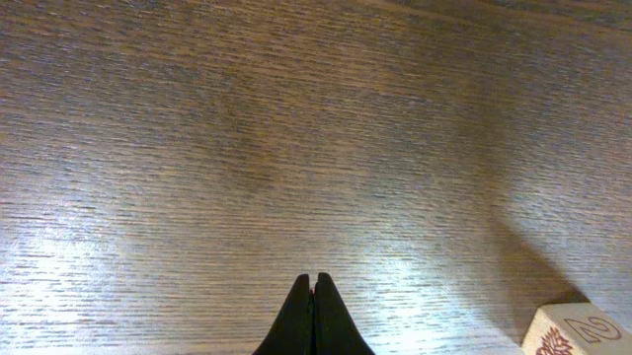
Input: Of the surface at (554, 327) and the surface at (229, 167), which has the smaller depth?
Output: the surface at (229, 167)
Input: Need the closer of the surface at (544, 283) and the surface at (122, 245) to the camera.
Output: the surface at (122, 245)
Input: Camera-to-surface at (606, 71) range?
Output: 111mm
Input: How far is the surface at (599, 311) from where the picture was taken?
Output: 157mm
